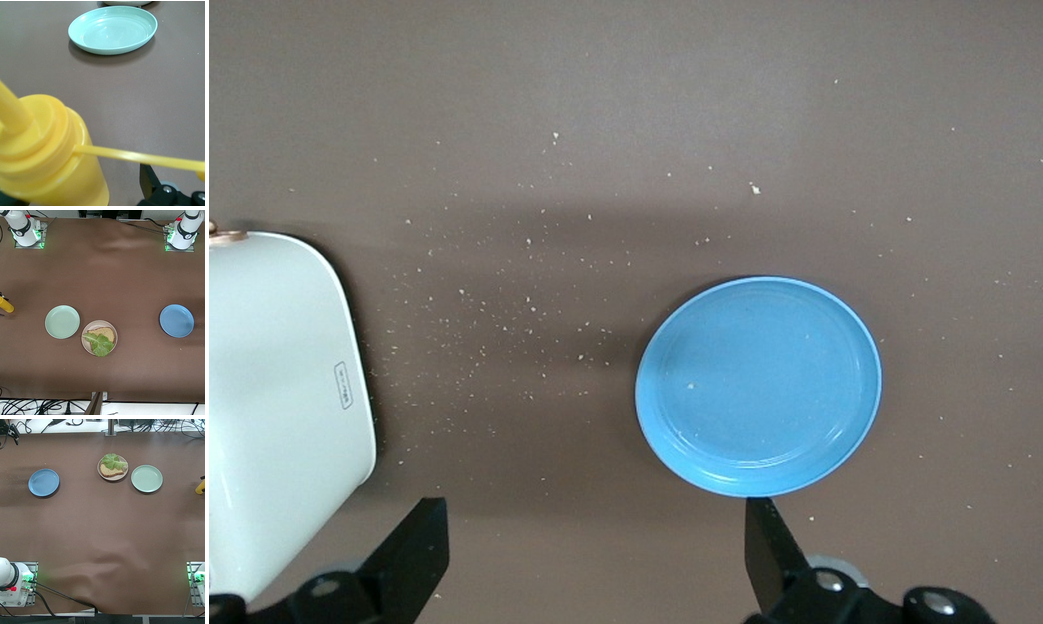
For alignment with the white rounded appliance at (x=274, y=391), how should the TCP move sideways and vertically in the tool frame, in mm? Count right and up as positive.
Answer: [-215, +2]
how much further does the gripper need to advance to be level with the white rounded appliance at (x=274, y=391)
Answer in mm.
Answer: 153
